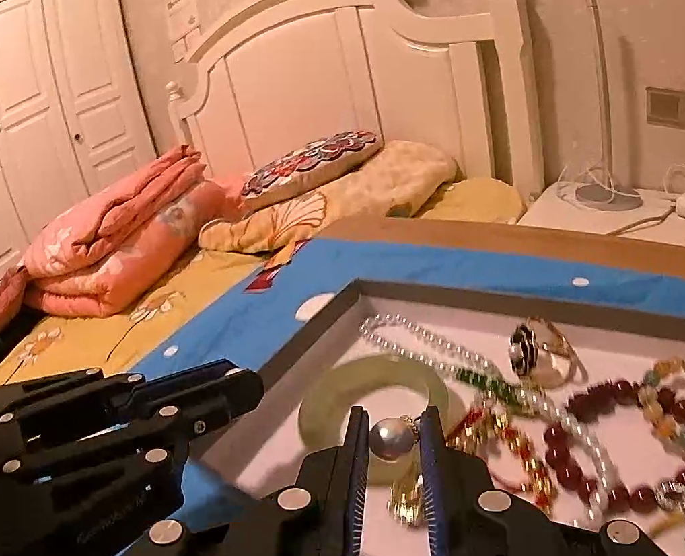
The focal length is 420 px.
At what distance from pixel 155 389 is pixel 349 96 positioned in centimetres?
115.7

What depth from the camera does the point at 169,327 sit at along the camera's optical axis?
29.53 inches

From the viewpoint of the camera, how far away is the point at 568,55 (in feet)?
2.480

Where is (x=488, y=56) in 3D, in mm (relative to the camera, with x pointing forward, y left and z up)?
(851, -330, 542)

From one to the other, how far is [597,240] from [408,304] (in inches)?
7.65

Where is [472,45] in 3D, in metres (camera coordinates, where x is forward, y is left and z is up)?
(0.846, -0.287, 0.565)

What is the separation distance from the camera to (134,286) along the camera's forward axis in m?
0.941

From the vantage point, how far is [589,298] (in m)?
0.244

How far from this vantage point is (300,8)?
1076mm

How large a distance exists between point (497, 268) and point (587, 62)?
77.9cm

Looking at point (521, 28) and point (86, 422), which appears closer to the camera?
point (86, 422)

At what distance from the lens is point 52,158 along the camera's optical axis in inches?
64.63

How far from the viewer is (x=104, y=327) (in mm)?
873

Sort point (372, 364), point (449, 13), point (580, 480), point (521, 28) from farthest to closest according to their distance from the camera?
point (449, 13) > point (521, 28) > point (372, 364) > point (580, 480)

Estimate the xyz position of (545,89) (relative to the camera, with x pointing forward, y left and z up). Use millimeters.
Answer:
(834, -465, 467)

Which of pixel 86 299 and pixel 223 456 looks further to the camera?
pixel 86 299

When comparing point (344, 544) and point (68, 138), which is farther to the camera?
point (68, 138)

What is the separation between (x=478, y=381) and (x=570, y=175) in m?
0.898

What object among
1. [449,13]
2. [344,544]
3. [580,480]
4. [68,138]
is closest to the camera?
[344,544]

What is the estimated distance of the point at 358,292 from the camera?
0.972 ft

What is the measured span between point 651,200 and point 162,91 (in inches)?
82.47

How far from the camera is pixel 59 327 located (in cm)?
98.4

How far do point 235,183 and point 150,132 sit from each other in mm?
1124
